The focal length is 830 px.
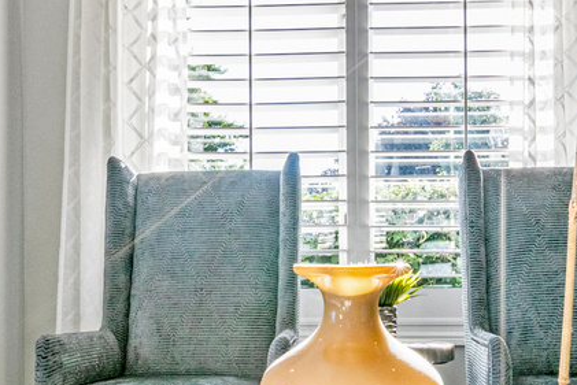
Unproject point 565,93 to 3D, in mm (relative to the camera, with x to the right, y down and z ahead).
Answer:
(1091, -382, 3329)

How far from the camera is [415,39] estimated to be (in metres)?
3.57

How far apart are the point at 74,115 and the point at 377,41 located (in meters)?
1.30

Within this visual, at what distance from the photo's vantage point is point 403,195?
138 inches

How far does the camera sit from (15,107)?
11.6 feet

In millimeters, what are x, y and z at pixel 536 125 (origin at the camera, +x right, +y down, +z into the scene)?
(993, -263, 3369)

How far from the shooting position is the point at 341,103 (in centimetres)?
356

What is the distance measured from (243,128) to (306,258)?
2.02 feet

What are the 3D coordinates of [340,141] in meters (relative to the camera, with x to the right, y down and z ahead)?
(0.22, -0.21, 3.56)

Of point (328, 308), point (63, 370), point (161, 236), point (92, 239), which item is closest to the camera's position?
point (328, 308)

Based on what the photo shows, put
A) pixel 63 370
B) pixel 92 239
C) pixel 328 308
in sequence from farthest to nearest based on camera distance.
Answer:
pixel 92 239 → pixel 63 370 → pixel 328 308

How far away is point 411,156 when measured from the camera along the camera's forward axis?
3.52 metres

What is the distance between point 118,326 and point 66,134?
3.61ft

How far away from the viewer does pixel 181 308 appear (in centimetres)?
265

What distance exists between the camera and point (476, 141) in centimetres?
350

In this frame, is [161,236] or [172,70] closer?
[161,236]

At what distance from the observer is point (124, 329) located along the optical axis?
8.71ft

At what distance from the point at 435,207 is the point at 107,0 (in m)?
1.59

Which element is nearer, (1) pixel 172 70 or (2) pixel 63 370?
(2) pixel 63 370

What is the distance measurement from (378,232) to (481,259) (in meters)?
0.96

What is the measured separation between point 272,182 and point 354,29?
3.54 feet

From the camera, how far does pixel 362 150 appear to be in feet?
11.7
